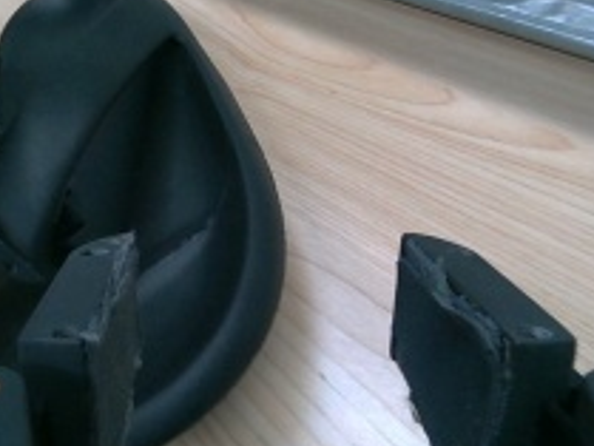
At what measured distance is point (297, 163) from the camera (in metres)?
0.262

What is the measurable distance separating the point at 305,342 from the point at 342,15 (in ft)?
0.590

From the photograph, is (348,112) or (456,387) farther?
(348,112)

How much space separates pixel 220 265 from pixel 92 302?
12.5cm

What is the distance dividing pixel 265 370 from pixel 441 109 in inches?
5.23

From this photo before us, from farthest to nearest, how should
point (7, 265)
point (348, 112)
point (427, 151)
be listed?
point (348, 112), point (427, 151), point (7, 265)

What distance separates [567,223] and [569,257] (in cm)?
1.4

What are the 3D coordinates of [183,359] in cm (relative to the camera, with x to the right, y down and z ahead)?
(-3.5, 4.2, 18.5)

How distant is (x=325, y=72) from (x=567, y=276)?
0.141 m

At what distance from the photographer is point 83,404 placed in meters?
0.069

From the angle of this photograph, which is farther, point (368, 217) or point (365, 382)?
point (368, 217)

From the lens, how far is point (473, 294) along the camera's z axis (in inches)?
3.36

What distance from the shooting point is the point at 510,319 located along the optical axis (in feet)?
0.258

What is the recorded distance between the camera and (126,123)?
0.235m

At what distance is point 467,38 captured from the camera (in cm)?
29.1

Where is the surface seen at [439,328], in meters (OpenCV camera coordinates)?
(0.020, 0.015, 0.090)

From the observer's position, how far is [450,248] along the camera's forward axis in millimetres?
100

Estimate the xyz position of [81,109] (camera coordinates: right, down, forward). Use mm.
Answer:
(-73, -38, 202)

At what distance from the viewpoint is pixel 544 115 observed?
0.256 meters

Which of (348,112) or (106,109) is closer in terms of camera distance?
(106,109)

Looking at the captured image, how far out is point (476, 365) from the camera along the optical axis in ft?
0.264

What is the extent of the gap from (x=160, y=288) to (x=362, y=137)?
0.111 metres

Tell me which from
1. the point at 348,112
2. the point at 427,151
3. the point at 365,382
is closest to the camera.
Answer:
the point at 365,382
